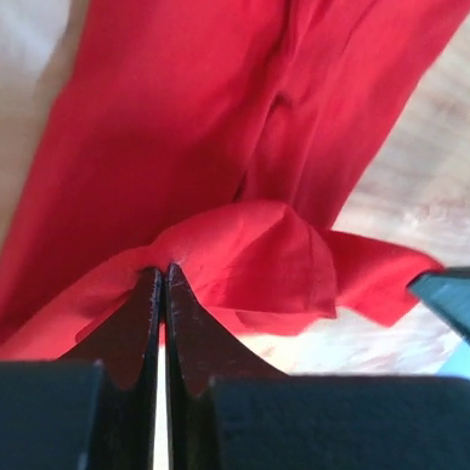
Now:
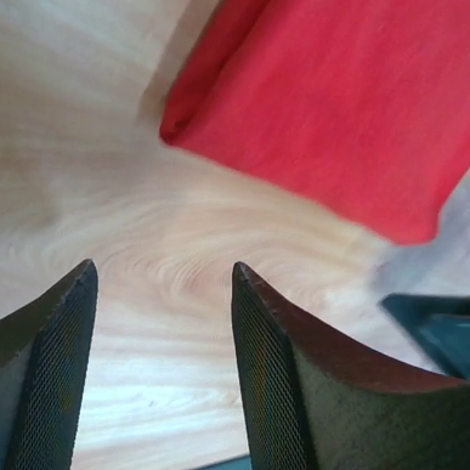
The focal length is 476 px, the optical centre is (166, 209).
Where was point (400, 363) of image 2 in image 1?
on the gripper
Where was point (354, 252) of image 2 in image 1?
hidden
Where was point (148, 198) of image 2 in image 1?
out of view
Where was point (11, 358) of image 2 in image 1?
on the gripper
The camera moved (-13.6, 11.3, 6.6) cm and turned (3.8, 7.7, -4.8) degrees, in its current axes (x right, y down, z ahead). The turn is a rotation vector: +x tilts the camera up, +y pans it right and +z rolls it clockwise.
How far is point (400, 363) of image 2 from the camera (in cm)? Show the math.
Same point in image 1: it moves with the camera, so can't triangulate
Depth ≈ 7.6 cm
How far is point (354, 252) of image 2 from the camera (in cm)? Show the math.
Same point in image 1: hidden, so can't triangulate
Depth ≈ 30.2 cm
